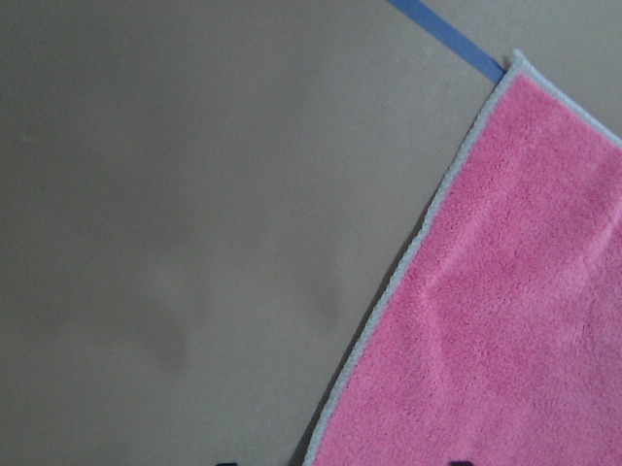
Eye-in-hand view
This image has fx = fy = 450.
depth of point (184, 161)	19.2 cm
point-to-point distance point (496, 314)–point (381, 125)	11.7 cm
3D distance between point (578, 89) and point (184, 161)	21.3 cm
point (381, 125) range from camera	21.5 cm
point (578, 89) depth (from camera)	24.6 cm
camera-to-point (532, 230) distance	24.4 cm
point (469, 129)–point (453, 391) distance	13.6 cm
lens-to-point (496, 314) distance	24.0 cm
